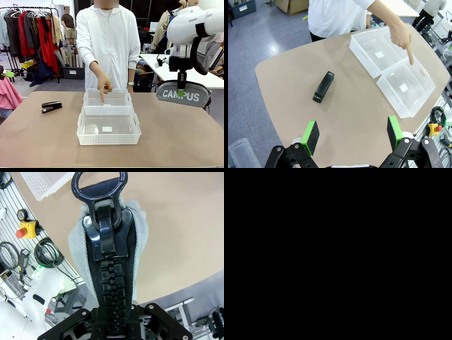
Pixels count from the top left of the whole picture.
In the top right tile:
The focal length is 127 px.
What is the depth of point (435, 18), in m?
2.612
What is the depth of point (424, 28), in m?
2.594
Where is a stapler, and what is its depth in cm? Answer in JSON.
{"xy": [324, 86], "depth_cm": 42.1}
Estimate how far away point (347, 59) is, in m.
0.559
